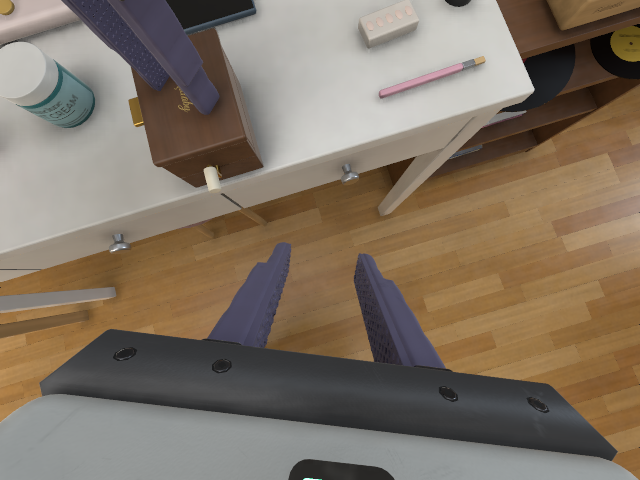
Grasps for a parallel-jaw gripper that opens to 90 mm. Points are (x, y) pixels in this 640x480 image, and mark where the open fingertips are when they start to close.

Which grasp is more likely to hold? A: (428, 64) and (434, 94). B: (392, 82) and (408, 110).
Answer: A

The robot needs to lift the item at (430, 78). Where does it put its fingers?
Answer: [[427, 68], [436, 89]]

